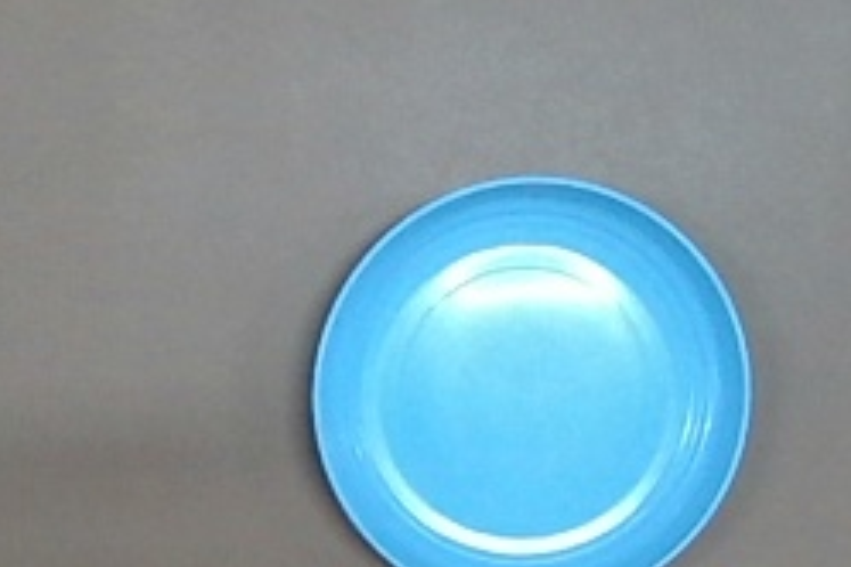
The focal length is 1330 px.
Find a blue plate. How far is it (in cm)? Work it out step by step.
Location: (531, 363)
Endpoints: (316, 394), (750, 394)
Size in pixels = 750 − 316 = 434 px
True size ≈ 19.6 cm
Depth = focal length × true size ÷ size in pixels = 1330 × 19.6 ÷ 434 = 60.1 cm
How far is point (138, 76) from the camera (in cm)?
60.1
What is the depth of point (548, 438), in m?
0.61
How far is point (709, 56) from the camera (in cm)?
60.0
